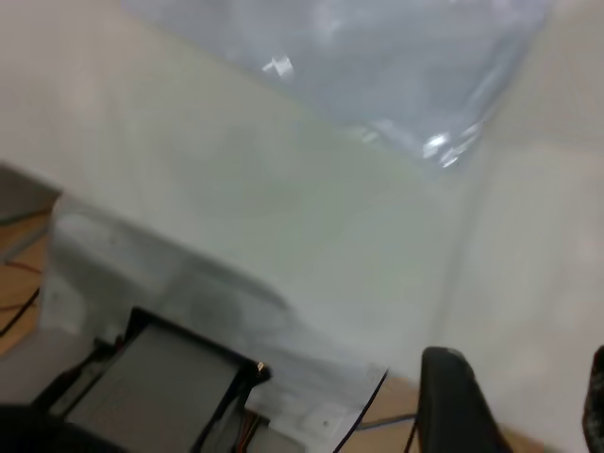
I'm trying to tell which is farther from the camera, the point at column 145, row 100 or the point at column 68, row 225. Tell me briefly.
I'd go with the point at column 68, row 225.
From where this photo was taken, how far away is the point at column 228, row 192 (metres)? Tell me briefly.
Its depth is about 0.374 m.
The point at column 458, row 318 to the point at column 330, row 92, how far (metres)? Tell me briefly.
About 0.167 m apart.
